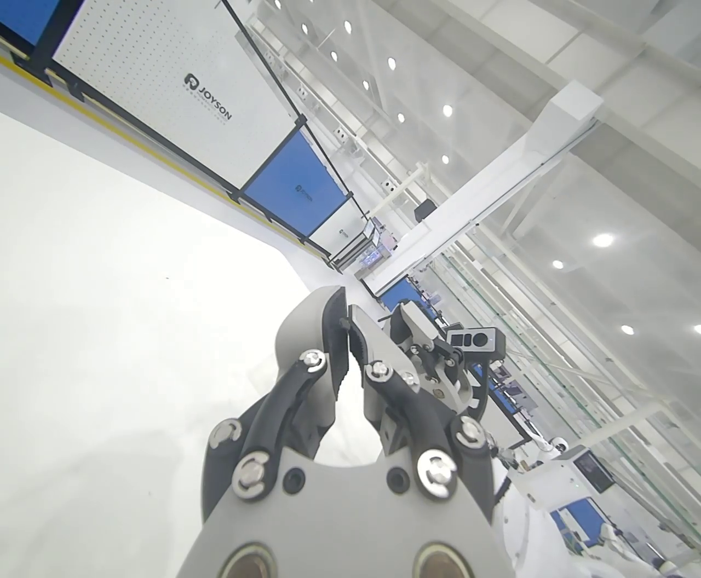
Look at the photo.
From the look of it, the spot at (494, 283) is 4.74 metres from the camera.
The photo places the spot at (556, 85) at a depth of 2.04 metres.
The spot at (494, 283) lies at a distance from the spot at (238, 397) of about 5.38 metres.
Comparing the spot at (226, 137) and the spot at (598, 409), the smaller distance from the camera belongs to the spot at (226, 137).
